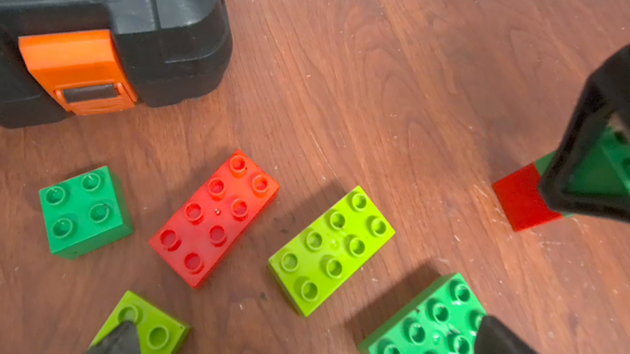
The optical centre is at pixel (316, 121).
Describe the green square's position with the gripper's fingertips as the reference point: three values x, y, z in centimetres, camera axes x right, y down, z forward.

(-11.2, -1.5, 7.5)

